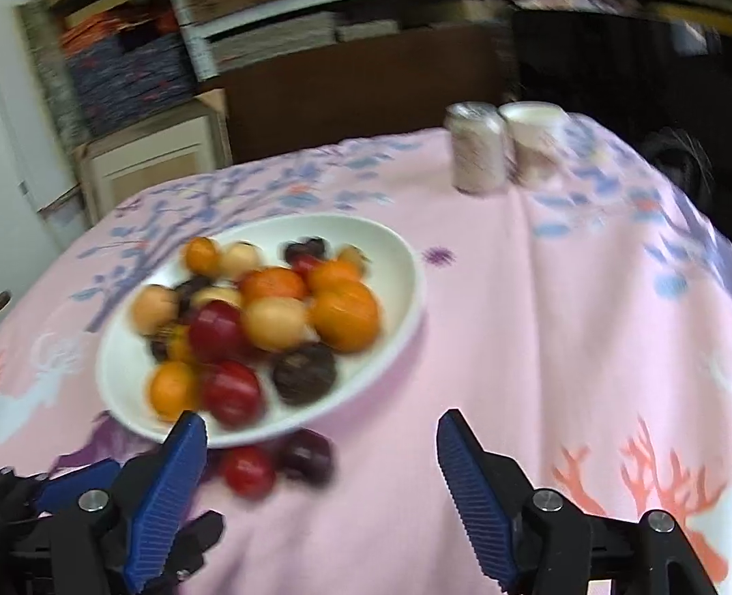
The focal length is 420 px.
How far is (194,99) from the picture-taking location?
1.13 metres

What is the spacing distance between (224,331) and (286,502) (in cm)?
10.7

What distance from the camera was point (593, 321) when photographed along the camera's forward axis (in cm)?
25.8

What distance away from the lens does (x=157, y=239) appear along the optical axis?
51.2 centimetres

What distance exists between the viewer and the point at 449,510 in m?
0.19

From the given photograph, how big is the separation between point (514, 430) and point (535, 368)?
1.91 inches

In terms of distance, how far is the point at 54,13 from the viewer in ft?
3.32

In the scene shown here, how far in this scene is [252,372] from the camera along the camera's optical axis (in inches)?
9.34

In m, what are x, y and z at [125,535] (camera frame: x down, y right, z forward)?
(0.045, -0.044, 0.060)

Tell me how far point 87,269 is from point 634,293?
2.058ft

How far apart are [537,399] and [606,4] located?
1.30 metres

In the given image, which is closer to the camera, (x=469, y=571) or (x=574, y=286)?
(x=469, y=571)

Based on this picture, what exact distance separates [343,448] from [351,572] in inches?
2.98

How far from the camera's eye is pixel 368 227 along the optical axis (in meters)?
0.36

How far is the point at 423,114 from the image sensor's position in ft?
3.63

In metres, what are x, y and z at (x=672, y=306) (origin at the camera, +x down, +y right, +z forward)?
(0.005, 0.227, 0.250)

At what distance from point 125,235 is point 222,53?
0.88 metres

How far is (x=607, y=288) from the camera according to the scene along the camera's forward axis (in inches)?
10.95

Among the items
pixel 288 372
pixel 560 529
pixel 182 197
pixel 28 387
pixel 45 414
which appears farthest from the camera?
pixel 182 197

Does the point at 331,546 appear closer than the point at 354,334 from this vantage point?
Yes

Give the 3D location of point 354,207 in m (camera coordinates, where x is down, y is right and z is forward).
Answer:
(-0.102, -0.012, 0.468)

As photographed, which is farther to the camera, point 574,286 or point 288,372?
point 574,286

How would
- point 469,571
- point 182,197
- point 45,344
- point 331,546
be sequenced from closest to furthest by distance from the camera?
point 469,571 → point 331,546 → point 45,344 → point 182,197
